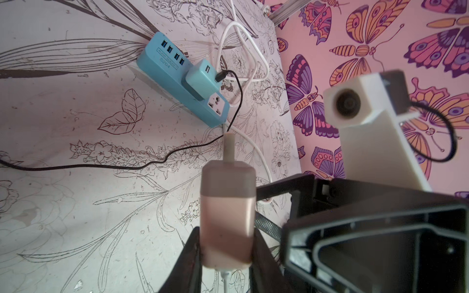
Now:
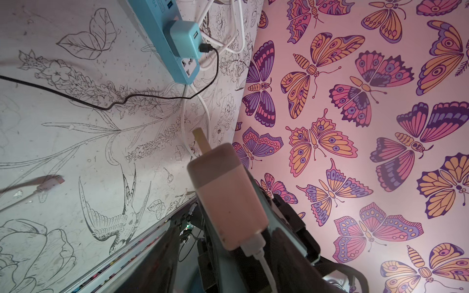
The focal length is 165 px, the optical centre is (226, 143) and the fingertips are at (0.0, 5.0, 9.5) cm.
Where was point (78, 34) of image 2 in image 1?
[113, 115]
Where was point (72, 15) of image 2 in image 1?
[107, 103]
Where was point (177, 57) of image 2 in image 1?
[202, 101]
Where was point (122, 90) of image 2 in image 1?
[161, 150]
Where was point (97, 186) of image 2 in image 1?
[157, 261]
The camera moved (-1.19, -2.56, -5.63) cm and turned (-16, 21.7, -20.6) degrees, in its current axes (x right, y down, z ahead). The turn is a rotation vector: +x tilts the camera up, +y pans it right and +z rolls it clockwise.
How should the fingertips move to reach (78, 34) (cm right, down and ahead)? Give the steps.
Match in image 1: (113, 115)
Lens distortion: small
Corrected for the turn = (113, 115) rotated by (16, -21.7, 20.6) degrees = (-11, -50)
Disparity in x = -11 - 78 = -89 px
Pixels from centre = -11 - 226 = -237 px
Depth = (focal length × move right - pixels from centre × move ahead) / disparity = (165 × (-1.19) - (-237) × (-5.63)) / (-89) = (-196.35 - 1334.31) / (-89) = -1530.66 / (-89) = 17.2 cm
Right of the camera ≈ -15.6 cm
Down from the camera ≈ -10.7 cm
Offset = (right, down, depth) - fingertips = (-15.6, -10.7, 17.2) - (0.0, 5.0, 9.5) = (-15.6, -15.7, 7.7) cm
Is that point where the fingertips would close? no
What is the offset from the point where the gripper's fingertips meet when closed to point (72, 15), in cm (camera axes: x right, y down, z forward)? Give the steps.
Match in image 1: (107, 103)
Lens distortion: small
Corrected for the turn = (107, 103) rotated by (16, -21.7, 20.6) degrees = (-25, -83)
Disparity in y = -83 - 15 = -98 px
Pixels from centre = -83 - 143 = -226 px
Depth = (focal length × move down - pixels from centre × move ahead) / disparity = (165 × (-2.56) - (-226) × (-5.63)) / (-98) = (-422.4 - 1272.38) / (-98) = -1694.78 / (-98) = 17.3 cm
Right of the camera ≈ -16.2 cm
Down from the camera ≈ -12.7 cm
Offset = (right, down, depth) - fingertips = (-16.2, -12.7, 17.3) - (0.0, 5.0, 9.5) = (-16.2, -17.7, 7.8) cm
Is that point where the fingertips would close? no
